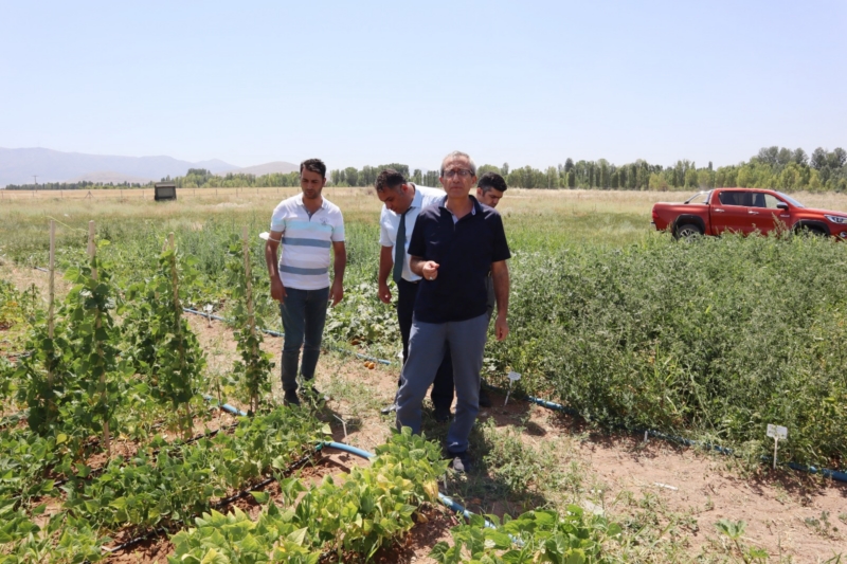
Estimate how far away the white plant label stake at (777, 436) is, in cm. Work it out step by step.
Opposite edges: (777, 424), (773, 468)
Actual span ≈ 23.7 cm
Span in pixels = √((777 - 773)² + (468 - 424)²) = 44 px
Focal length ≈ 570 px
Depth = focal length · actual span / span in pixels = 570 · 23.7 / 44 = 307.0 cm
